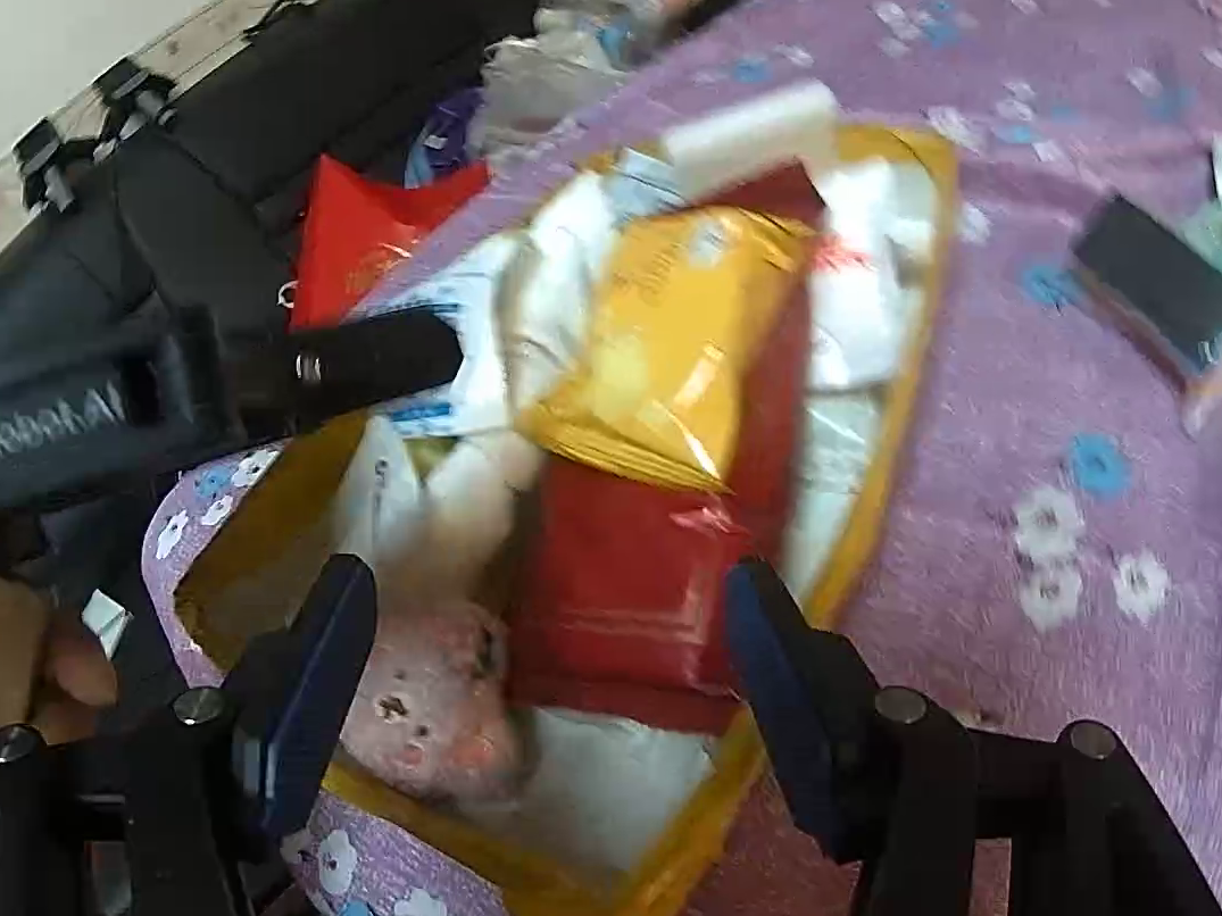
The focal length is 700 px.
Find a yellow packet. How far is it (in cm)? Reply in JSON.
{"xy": [692, 285], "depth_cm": 15.9}
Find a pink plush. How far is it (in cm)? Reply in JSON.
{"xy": [427, 721], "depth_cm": 14.8}
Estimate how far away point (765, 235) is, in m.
0.163
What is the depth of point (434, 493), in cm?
19.1
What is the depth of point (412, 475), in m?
0.197
